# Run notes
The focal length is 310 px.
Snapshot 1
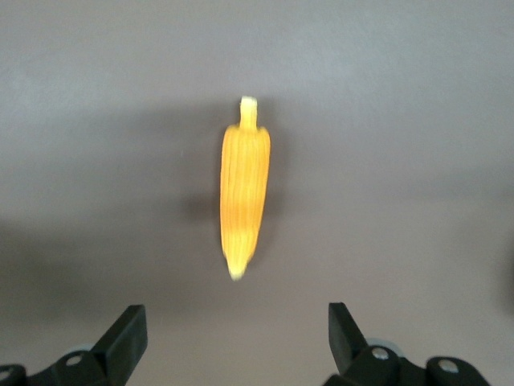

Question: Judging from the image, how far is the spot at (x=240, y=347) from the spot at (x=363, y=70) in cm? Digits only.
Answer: 39.2

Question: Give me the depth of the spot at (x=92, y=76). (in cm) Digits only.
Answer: 33.5

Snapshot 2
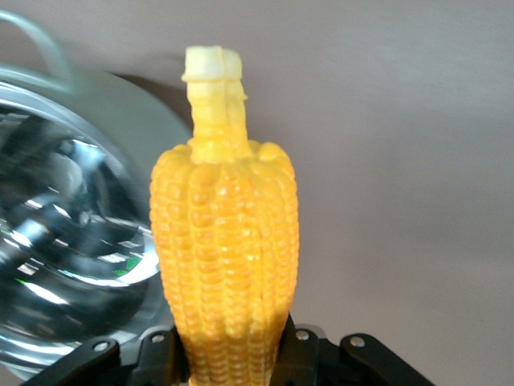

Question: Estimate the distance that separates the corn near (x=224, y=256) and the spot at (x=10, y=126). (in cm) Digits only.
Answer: 27.6

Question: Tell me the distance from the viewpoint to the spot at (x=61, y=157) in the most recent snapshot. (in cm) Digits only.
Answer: 27.7

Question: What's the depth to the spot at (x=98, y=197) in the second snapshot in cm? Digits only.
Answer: 28.9

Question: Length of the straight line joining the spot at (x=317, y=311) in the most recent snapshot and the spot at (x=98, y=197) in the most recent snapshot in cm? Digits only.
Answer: 28.2

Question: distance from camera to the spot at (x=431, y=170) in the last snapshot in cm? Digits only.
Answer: 30.8

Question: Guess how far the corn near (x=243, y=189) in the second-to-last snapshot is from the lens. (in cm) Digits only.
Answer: 32.9

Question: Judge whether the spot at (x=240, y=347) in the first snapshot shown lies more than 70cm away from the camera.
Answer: No

